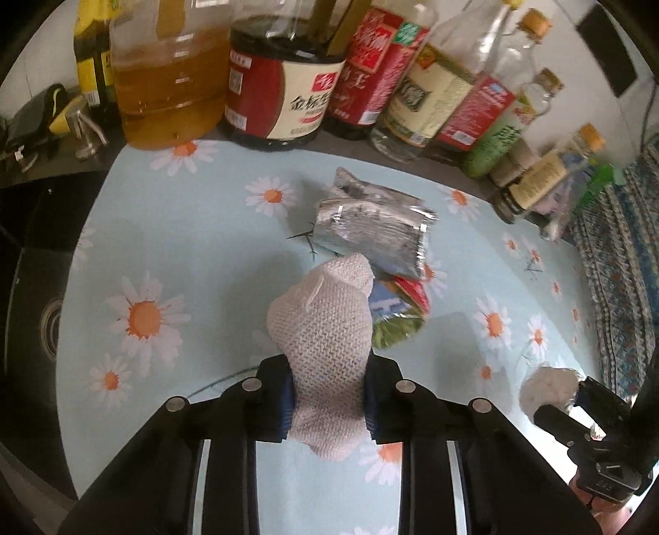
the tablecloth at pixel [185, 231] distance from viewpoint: 16.3 cm
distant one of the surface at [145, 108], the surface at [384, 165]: the surface at [384, 165]
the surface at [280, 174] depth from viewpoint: 20.5 cm
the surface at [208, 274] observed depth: 15.8 cm
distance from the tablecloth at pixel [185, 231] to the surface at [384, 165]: 20.4 cm
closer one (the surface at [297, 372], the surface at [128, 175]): the surface at [297, 372]
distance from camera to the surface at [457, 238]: 24.5 cm
